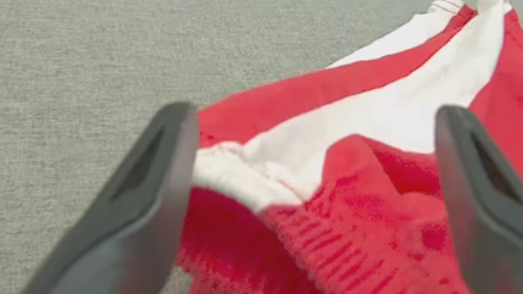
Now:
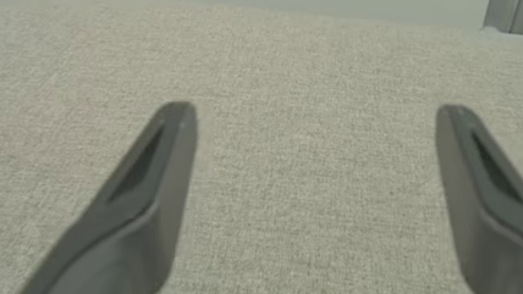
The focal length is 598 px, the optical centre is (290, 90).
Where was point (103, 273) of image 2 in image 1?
on the gripper
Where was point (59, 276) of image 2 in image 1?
on the gripper
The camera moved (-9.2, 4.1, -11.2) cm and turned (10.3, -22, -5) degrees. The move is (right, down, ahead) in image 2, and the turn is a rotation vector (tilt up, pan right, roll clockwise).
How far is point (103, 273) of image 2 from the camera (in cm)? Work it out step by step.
In image 1: it moves with the camera, so can't triangulate
Estimated depth ≈ 7.2 cm
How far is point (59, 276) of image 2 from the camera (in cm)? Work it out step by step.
In image 1: it moves with the camera, so can't triangulate
Estimated depth ≈ 7.0 cm
